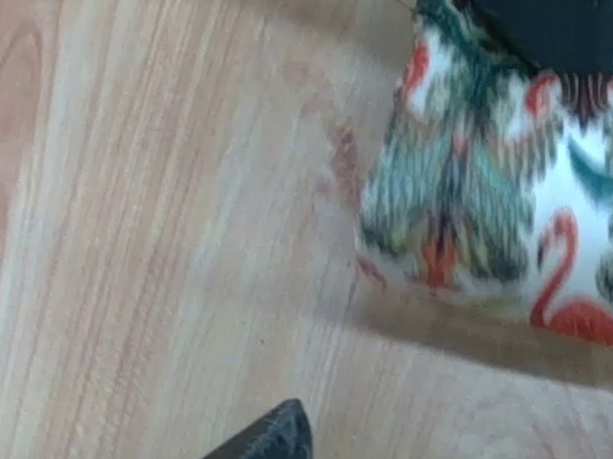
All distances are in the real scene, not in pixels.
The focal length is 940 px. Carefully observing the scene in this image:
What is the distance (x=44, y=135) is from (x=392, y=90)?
2.35 inches

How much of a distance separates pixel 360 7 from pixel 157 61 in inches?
1.43

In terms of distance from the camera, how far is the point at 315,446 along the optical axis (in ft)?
0.51

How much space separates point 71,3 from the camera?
0.590 feet

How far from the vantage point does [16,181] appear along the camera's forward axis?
0.571 feet

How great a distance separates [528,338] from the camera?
153 mm

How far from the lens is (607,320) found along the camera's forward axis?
0.435 feet

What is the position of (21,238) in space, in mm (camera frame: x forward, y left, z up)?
(172, 46, -2)

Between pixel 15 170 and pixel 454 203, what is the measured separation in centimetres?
7.9

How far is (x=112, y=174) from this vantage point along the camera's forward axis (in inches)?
6.75

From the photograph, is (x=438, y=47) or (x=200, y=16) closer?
(x=438, y=47)

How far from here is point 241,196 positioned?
167mm

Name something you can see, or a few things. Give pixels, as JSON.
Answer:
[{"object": "tie", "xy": [538, 220]}]

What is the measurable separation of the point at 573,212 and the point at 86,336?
84 millimetres

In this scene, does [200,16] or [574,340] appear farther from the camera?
[200,16]

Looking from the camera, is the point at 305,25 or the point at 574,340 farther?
the point at 305,25

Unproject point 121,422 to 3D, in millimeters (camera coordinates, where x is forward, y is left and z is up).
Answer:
(161, 29, -32)

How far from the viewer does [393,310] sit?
0.517 feet
